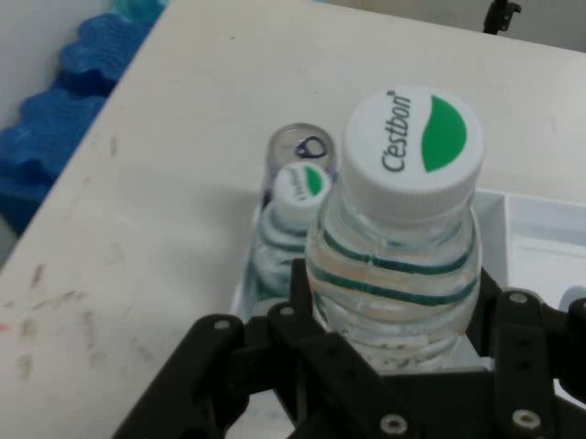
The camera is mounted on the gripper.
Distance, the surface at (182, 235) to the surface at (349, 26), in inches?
~13.3 in.
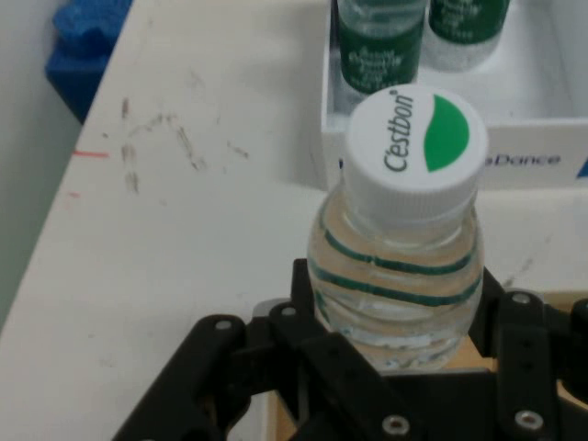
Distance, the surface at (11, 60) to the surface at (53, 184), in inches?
~5.9 in.
